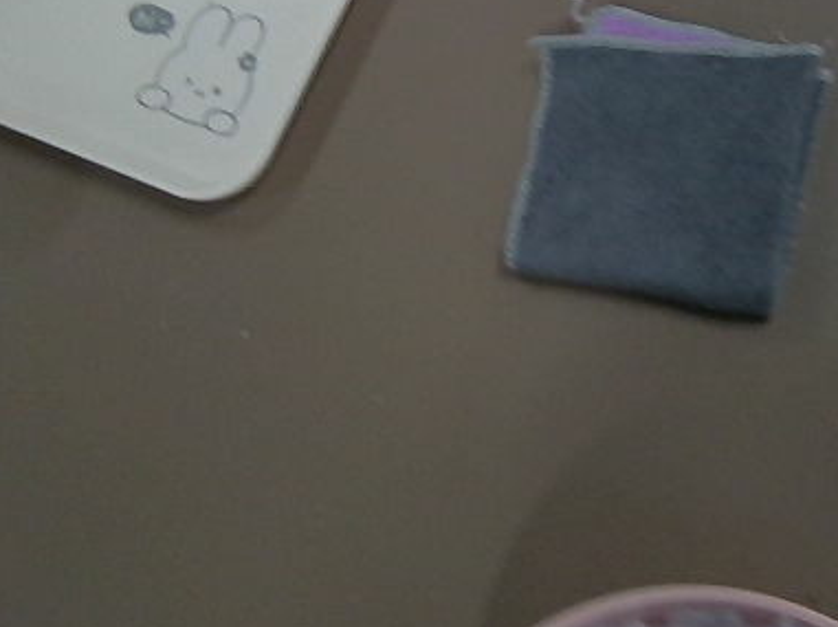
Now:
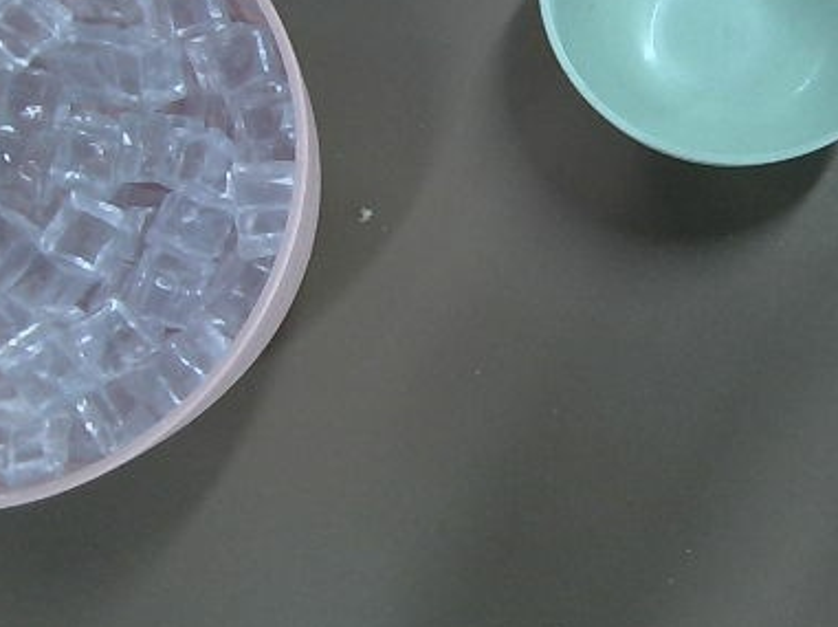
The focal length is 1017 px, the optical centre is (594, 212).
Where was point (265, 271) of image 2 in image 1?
out of view
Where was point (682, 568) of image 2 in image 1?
out of view
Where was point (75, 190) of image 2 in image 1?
out of view
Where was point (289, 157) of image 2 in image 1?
out of view
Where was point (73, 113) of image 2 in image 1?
out of view
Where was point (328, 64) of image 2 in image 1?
out of view
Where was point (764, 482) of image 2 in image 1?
out of view
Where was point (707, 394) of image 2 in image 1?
out of view
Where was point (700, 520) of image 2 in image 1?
out of view
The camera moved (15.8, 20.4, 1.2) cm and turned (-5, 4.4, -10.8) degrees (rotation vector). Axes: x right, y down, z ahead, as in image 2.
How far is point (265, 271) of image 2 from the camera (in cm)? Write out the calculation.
Same point in image 1: out of view, so can't triangulate
Depth by eye ≈ 32.7 cm
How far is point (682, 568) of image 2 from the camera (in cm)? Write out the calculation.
Same point in image 1: out of view, so can't triangulate
Depth by eye ≈ 36.5 cm
